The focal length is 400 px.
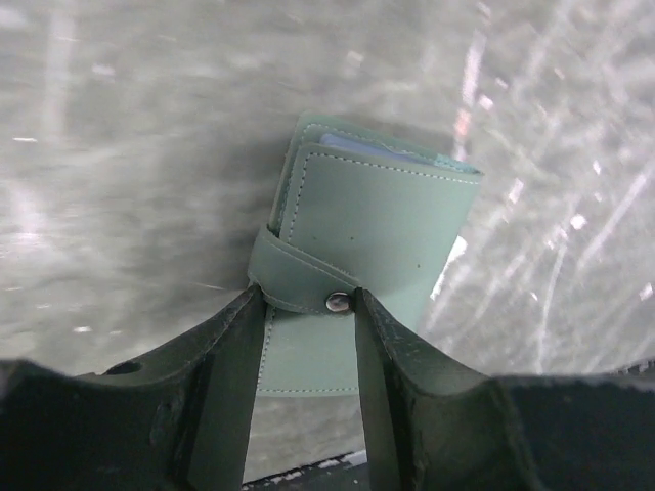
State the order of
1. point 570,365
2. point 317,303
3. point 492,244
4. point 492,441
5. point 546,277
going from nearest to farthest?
point 492,441
point 317,303
point 492,244
point 546,277
point 570,365

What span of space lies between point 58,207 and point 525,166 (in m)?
0.183

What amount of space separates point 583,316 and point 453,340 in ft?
0.328

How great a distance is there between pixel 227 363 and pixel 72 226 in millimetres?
78

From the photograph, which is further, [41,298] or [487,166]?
[487,166]

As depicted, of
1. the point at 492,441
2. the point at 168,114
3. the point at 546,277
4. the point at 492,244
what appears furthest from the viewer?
the point at 546,277

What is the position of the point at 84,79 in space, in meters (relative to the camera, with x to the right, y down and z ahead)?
(-0.068, -0.047, 0.111)

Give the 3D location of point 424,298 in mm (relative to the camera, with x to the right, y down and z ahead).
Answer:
(40, 20, 164)

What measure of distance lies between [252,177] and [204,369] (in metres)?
0.080

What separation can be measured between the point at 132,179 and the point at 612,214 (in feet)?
0.770

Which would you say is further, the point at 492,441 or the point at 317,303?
the point at 317,303

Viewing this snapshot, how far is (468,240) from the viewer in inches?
7.40

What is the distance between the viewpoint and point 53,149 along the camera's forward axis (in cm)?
11.6

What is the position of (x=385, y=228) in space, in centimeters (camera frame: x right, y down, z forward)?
(2.1, -0.7, 14.3)

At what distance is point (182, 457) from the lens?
0.066m

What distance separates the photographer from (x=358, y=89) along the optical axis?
13.8cm

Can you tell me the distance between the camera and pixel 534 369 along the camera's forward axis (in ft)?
0.857

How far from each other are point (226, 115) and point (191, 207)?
33 mm

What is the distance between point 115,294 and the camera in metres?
0.142

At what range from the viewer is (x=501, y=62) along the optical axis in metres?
0.152

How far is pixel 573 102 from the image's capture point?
0.565 feet

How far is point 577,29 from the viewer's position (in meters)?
0.157

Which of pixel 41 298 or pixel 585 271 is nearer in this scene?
pixel 41 298
